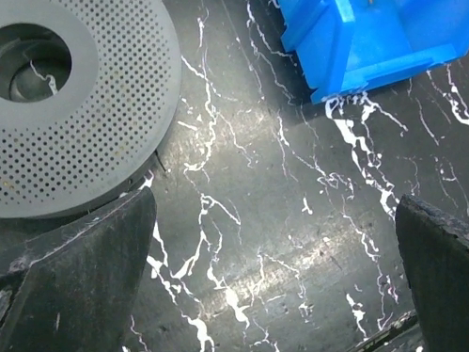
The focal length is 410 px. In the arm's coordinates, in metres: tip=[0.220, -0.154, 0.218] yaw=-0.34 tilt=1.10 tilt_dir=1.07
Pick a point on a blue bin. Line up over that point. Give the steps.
Blue bin: pixel (364, 43)
Where the gripper would land: (200, 217)
Offset right in the picture ≈ 0.156 m
Offset up in the picture ≈ 0.175 m
Picture right, in the arm's axes = (cos(yaw), sin(yaw)) = (cos(-0.34), sin(-0.34)) = (0.943, -0.333)
Picture up, in the arm's axes = (-sin(yaw), cos(yaw)) = (0.333, 0.943)
Move = offset right × picture right + offset up × picture up = 0.156 × (0.943, -0.333) + 0.175 × (0.333, 0.943) = (0.205, 0.113) m
Goal = tip + move = (0.220, -0.154) + (0.205, 0.113) = (0.425, -0.041) m
Distance to move = √(0.205² + 0.113²) = 0.234 m
Lined up before the move (within 0.02 m)? 0.234 ≥ 0.02, so no
